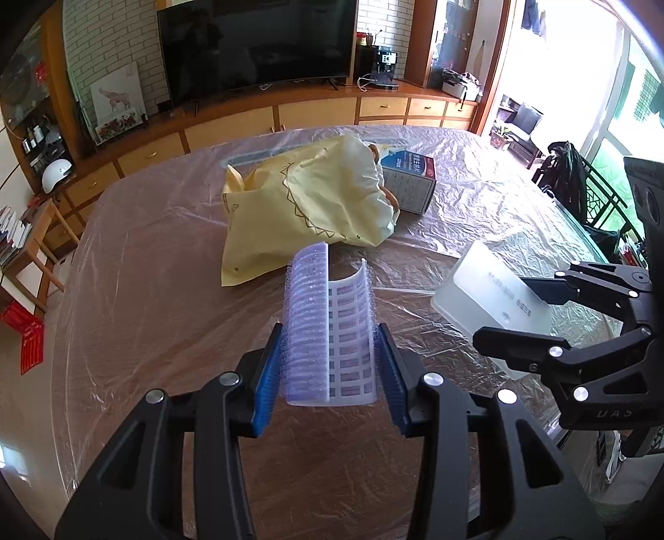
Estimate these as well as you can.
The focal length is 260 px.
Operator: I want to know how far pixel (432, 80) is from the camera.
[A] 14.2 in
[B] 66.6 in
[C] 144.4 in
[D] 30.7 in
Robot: B
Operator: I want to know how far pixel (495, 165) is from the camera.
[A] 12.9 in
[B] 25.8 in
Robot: A
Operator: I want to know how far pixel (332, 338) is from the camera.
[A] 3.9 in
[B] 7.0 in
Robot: A
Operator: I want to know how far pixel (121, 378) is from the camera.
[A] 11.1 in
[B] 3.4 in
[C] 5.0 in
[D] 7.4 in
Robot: C
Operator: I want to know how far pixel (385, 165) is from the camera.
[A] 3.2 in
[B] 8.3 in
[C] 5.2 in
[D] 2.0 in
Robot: B
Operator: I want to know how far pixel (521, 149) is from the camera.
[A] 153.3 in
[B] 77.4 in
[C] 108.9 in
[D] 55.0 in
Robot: B
